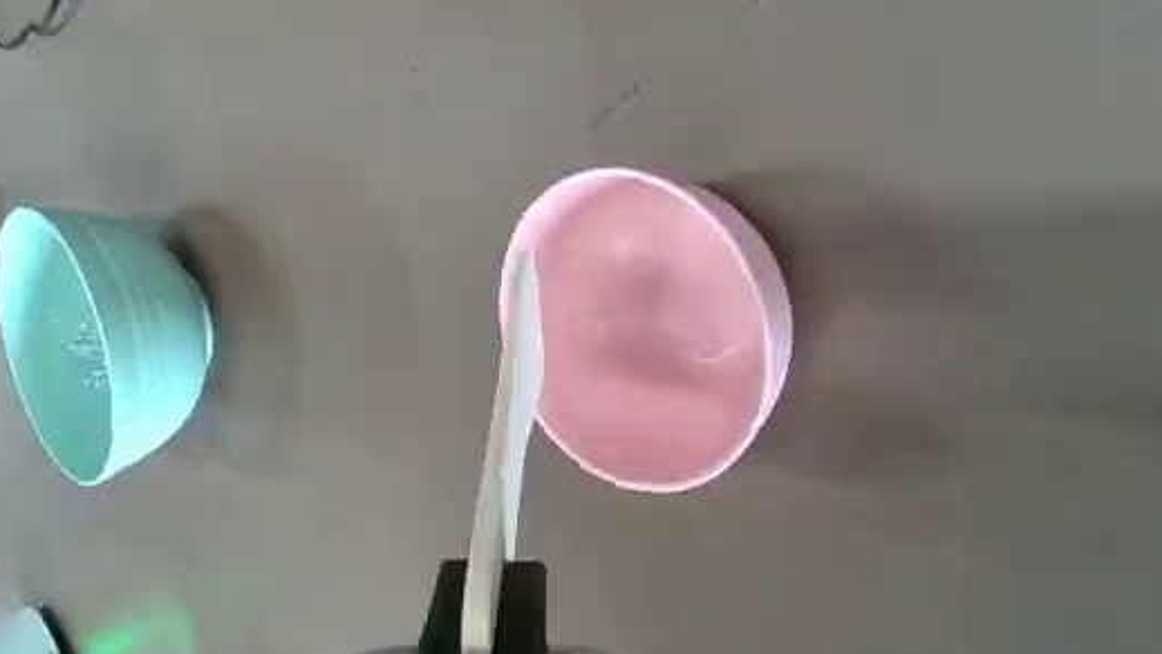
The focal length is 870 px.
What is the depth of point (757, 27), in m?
0.318
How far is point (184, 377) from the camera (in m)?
0.603
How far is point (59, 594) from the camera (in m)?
1.052
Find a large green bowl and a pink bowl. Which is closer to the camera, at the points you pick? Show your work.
Large green bowl: at (104, 319), depth ≈ 53.8 cm
Pink bowl: at (666, 307), depth ≈ 35.8 cm
Comparison: 35.8 < 53.8
Answer: pink bowl
